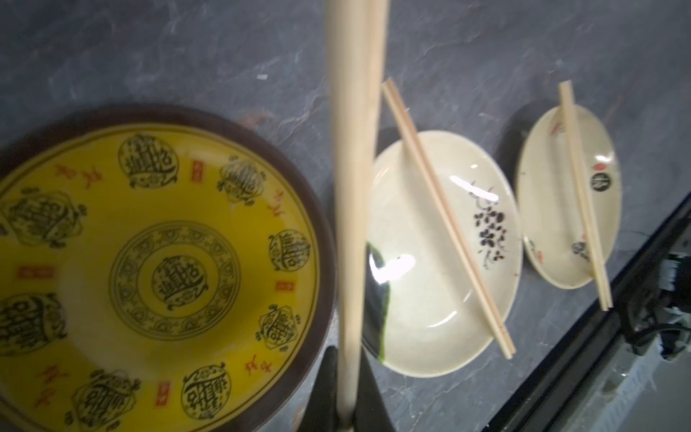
Q: In this picture, how far from the camera is the spot at <451, 230> in metres? Roughly is fine. Leave out the unit.
A: 0.16
Q: How far away from the viewer does the spot at <583, 387> sit in metres? Roughly is fine. Leave out the unit.
A: 0.25
Q: what depth is the spot at <141, 161> at
Give it in metres. Roughly is fine. Leave out the unit.
A: 0.11
Q: How far would I have to move to get from the spot at <451, 230> to the spot at <160, 130> in a straight line in metres? Roughly is fine. Leave out the unit.
A: 0.17
Q: I need to know if the spot at <263, 298> is closer than 0.06 m to the camera. Yes or no?
A: No
Q: In this picture, how far from the camera is the spot at <160, 130> in metres? Roughly is fine. Leave out the unit.
A: 0.11
Q: How far are the spot at <141, 161> and the spot at <563, 272> from each other in metres? Roughly is fine. Leave out the unit.
A: 0.32
